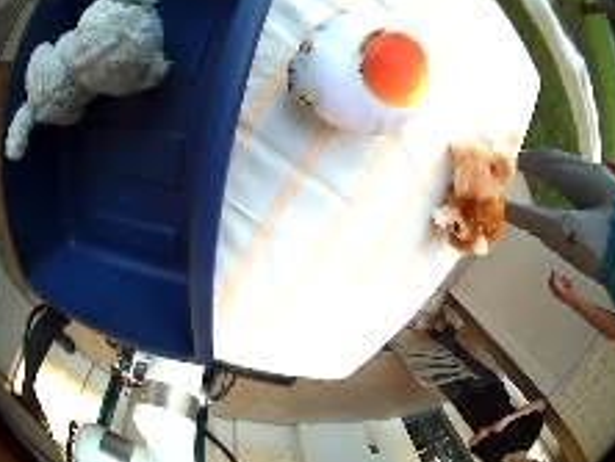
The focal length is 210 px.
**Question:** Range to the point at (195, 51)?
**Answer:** 12.2 centimeters from the camera.

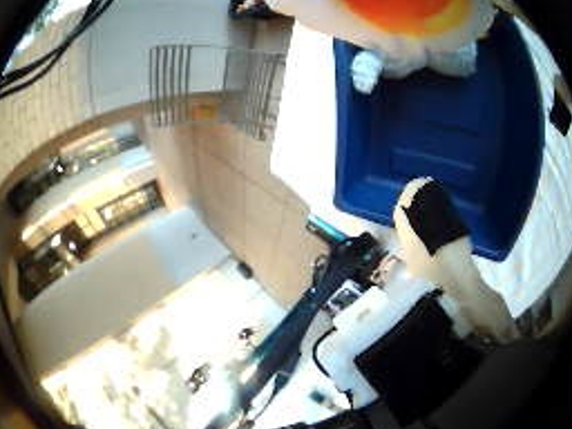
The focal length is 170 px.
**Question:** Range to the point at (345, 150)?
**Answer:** 18.2 centimeters from the camera.

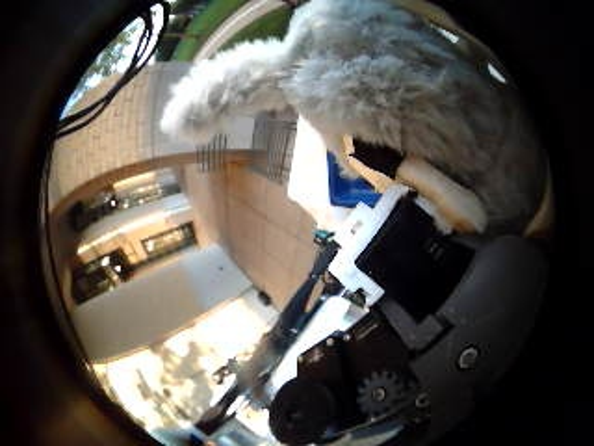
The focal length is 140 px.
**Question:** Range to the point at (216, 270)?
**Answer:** 323.0 centimeters from the camera.

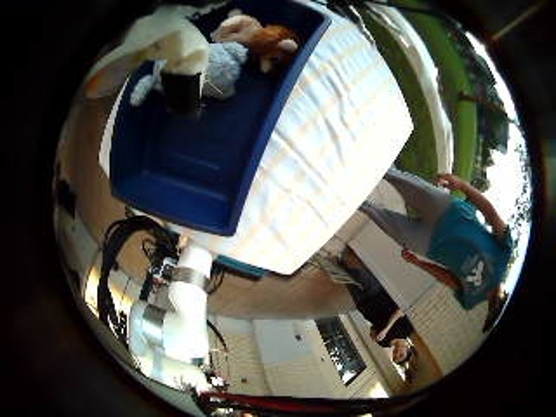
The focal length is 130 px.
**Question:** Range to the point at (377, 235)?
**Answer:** 143.5 centimeters from the camera.

